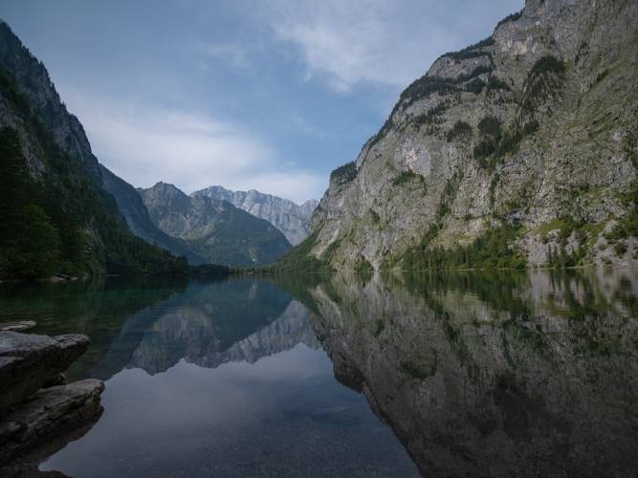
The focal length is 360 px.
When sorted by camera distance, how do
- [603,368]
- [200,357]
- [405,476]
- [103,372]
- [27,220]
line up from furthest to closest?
[27,220] → [200,357] → [103,372] → [603,368] → [405,476]

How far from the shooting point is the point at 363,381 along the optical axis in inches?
629

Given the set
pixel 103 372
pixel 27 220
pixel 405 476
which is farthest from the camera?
pixel 27 220

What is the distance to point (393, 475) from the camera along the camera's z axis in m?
8.25

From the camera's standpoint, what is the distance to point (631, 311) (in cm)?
2681

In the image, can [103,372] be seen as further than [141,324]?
No

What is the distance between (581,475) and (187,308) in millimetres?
43900

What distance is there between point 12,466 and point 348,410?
9.42 metres

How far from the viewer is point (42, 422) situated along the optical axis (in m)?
9.98

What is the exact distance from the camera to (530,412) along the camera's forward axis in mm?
11098

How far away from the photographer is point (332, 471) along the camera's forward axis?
8.47 m

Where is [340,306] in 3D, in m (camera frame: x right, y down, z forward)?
(2.90, 9.24, 48.70)

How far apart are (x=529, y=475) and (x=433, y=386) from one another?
665 cm

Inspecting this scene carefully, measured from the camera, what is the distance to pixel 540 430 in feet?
32.5

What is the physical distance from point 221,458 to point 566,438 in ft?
29.7

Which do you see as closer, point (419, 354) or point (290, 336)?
point (419, 354)

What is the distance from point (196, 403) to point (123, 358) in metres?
8.31

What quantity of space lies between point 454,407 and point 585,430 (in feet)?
12.1

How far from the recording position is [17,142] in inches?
2980

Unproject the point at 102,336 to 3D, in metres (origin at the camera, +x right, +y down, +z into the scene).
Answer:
(-14.88, 6.71, 24.67)

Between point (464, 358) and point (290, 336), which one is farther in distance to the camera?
point (290, 336)

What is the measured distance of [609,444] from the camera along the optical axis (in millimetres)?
8837

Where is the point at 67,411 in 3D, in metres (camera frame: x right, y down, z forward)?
(-7.86, 5.41, 11.20)
